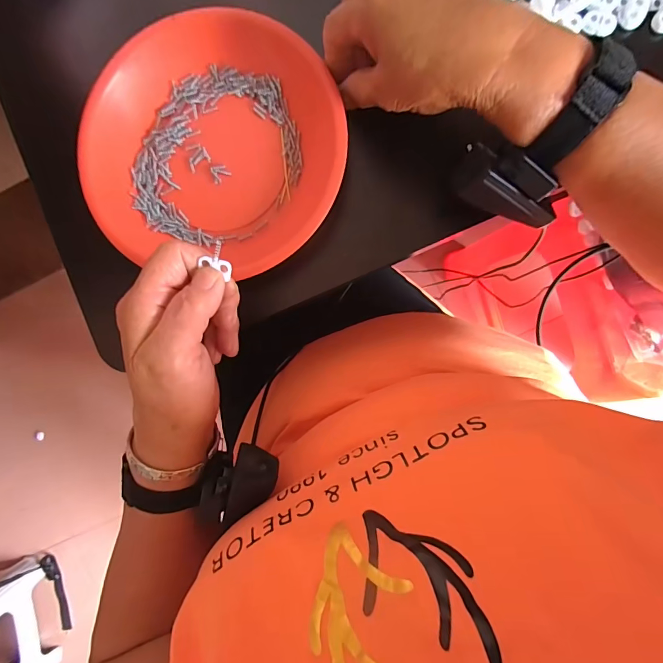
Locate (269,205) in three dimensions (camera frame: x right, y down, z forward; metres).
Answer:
(-0.049, -0.098, 0.311)

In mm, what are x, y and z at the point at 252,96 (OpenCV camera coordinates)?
(-62, -181, 312)

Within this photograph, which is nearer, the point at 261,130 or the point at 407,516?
the point at 407,516

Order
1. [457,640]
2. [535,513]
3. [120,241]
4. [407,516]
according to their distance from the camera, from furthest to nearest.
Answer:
[120,241] → [407,516] → [535,513] → [457,640]

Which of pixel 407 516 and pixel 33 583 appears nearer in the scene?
pixel 407 516

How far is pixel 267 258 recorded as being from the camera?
0.29m

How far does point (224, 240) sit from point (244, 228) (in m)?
0.02

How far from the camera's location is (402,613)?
15.6cm

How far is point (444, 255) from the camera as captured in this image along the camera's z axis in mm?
1068

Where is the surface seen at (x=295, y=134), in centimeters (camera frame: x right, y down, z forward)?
(-2.8, -15.1, 31.1)

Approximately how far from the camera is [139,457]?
223mm

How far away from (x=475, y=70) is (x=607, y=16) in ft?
0.54

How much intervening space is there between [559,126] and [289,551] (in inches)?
10.75

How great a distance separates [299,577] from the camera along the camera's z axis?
18.5cm

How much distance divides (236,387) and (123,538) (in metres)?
0.22

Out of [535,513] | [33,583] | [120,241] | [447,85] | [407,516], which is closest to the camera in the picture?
[535,513]

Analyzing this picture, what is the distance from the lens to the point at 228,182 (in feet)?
1.02

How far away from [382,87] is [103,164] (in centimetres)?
21.3

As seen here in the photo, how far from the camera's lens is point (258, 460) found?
0.24m

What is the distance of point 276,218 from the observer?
308 millimetres

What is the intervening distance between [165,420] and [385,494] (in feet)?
0.41

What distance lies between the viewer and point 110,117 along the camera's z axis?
0.987 feet

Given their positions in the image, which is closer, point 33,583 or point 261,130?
point 261,130
